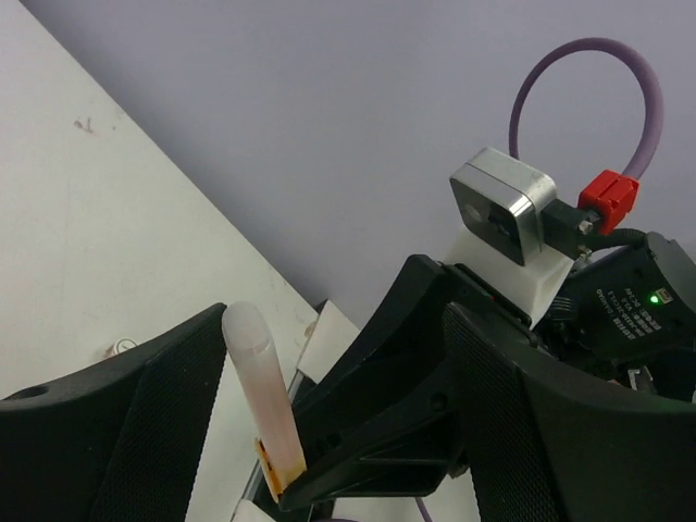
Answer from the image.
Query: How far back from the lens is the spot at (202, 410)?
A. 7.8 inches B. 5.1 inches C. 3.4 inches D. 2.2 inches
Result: B.
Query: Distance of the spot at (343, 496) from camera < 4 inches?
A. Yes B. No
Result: B.
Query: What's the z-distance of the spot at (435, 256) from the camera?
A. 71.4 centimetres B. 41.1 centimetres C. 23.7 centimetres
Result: A.
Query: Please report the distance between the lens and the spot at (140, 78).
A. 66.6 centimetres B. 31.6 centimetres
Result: A.
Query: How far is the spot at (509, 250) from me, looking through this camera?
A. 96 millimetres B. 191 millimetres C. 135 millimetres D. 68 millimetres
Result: B.
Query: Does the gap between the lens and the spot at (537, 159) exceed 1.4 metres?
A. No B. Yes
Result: A.
